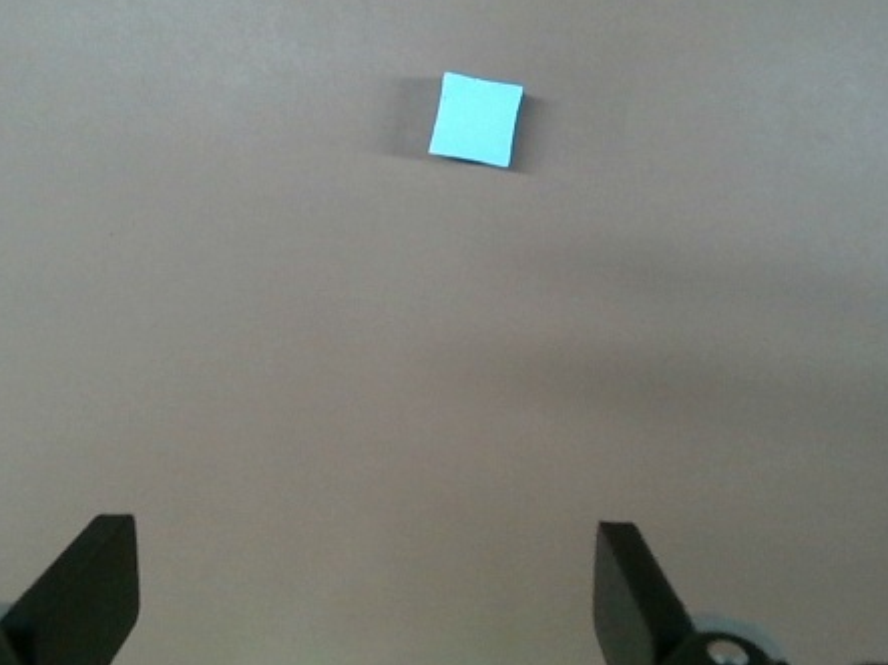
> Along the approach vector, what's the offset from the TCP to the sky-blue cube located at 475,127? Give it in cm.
41.4 cm
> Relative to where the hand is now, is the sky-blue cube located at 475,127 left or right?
right
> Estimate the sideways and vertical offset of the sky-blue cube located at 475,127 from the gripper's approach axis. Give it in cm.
right 5.2 cm, then up 13.1 cm
